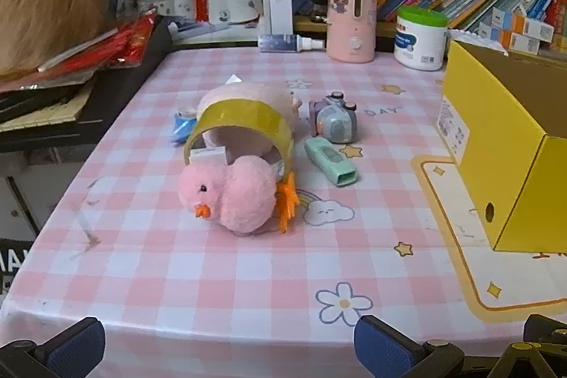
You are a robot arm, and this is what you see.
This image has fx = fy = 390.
Can you estimate how wide the pink plush chick at <236, 195> actually is in centimeters? Format: JSON
Answer: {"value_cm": 5.0}
What's the camera depth reading for the yellow cardboard box at <546, 148> in centimeters? Format: JSON
Answer: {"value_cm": 20.4}
distance the teal case at <322, 153> and the pink plush chick at <236, 195>
Answer in centimeters. Format: JSON
Answer: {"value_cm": 13.0}
Range to the teal case at <322, 153> in centimeters? Format: JSON
Answer: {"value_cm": 36.6}
